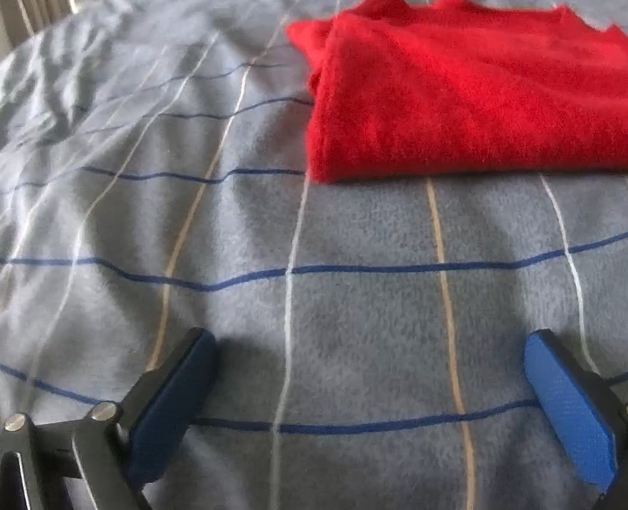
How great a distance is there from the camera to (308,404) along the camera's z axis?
0.088 meters

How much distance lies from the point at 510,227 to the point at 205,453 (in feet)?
0.382

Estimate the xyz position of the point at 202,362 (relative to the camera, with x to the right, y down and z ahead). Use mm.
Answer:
(-31, 29, 94)

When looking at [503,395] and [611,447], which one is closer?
[611,447]

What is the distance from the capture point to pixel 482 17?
244mm

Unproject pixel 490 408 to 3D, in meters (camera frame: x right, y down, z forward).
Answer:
(0.043, 0.040, 0.079)

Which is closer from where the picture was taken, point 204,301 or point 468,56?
point 204,301

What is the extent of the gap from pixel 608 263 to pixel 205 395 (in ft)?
0.438

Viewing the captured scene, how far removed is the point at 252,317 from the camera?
4.17 inches

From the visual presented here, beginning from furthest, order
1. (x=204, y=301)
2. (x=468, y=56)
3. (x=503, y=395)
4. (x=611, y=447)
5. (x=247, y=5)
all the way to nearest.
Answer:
(x=247, y=5) > (x=468, y=56) > (x=204, y=301) > (x=503, y=395) > (x=611, y=447)

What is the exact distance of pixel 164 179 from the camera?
152 mm

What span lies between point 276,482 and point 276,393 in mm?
24

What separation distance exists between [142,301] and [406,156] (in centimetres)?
10.5

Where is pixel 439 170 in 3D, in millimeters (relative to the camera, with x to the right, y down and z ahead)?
(47, -32, 129)

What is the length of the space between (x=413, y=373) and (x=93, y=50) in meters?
0.440

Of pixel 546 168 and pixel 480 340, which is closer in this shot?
pixel 480 340

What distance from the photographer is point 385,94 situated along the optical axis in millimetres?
136

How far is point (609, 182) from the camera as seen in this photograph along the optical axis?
11.7cm

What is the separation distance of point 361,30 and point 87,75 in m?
0.265

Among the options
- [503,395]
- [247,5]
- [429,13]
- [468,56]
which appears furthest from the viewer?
[247,5]

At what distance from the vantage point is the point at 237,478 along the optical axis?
7.9 cm

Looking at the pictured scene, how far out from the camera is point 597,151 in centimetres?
11.4

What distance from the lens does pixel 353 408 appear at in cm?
8.6
